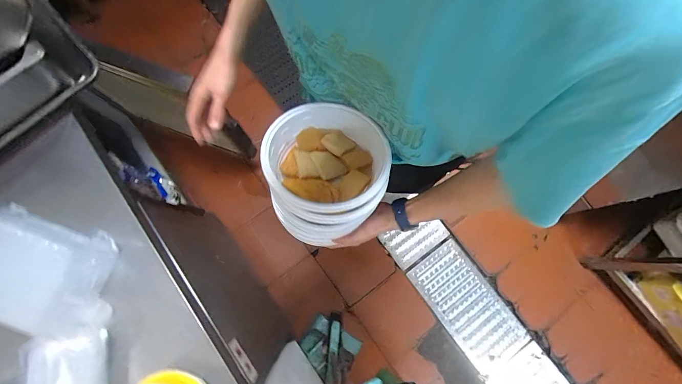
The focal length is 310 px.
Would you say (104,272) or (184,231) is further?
(184,231)

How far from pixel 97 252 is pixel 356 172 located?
56.2cm

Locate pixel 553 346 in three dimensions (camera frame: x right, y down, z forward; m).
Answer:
(0.970, 0.708, 1.422)

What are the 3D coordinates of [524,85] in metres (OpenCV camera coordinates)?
(0.134, -0.078, 0.227)

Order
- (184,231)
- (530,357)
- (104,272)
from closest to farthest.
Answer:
(104,272), (184,231), (530,357)

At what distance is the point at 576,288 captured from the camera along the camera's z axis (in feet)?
4.815

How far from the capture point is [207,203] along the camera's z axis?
1.351 m

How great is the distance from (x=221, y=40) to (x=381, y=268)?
1.203 m

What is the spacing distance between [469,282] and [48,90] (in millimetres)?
1643

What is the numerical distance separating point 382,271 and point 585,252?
3.183ft

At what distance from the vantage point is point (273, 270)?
1491 millimetres

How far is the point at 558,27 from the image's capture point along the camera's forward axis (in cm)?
18.9

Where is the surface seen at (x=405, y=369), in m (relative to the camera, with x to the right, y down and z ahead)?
(0.282, 0.774, 1.353)

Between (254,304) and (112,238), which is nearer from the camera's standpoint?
(112,238)

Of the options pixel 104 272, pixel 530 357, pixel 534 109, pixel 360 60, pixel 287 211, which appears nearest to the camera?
pixel 534 109

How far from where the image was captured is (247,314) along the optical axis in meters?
1.433

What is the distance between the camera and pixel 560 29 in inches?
7.43

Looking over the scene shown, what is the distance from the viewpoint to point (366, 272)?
145.8 centimetres

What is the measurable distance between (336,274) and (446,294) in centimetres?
53.8

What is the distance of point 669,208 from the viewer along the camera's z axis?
1.327 meters

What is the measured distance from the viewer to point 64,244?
579mm

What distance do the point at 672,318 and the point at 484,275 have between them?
2.279ft

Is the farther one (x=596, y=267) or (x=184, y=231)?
(x=596, y=267)
